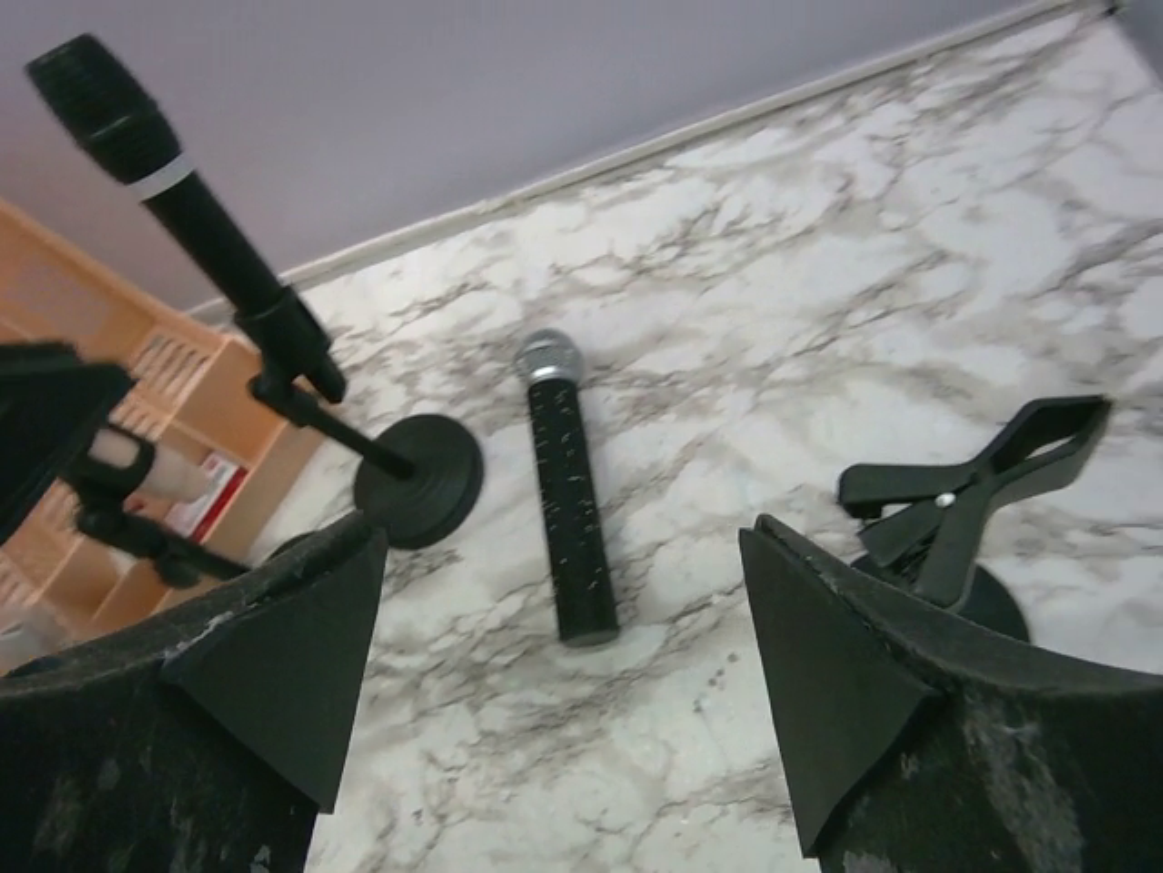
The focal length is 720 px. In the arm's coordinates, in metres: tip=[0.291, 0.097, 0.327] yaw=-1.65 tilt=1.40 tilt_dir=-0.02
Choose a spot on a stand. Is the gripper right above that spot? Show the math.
Stand: pixel (922, 550)
Going straight down, the gripper lands at: (770, 731)
Gap right in the picture ≈ 0.079 m
Gap up in the picture ≈ 0.019 m
Picture right, in the arm's axes = (cos(yaw), sin(yaw)) = (cos(-1.65), sin(-1.65)) = (-0.079, -0.997)
Picture up, in the arm's axes = (-sin(yaw), cos(yaw)) = (0.997, -0.079)
Move = gap right · picture right + gap up · picture up = 0.079 · (-0.079, -0.997) + 0.019 · (0.997, -0.079) = (0.013, -0.080) m
Goal = tip + move = (0.291, 0.097) + (0.013, -0.080) = (0.304, 0.017) m
Distance to move = √(0.013² + (-0.080)²) = 0.081 m
Lined up (within 0.02 m)? 0.081 ≥ 0.02, so no
